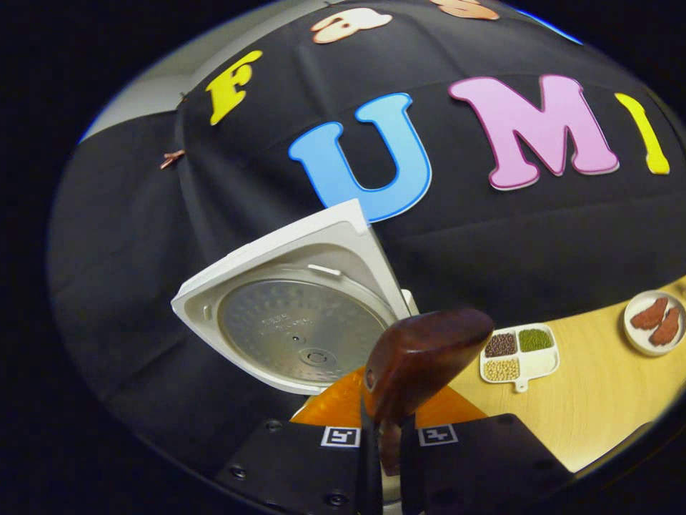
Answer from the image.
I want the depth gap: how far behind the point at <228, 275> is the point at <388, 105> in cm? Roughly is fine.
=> 20cm.
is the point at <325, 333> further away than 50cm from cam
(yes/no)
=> No.
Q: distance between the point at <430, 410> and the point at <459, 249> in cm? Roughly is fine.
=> 47cm.
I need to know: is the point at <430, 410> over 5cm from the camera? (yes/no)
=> Yes.
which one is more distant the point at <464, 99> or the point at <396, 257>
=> The point at <396, 257>.
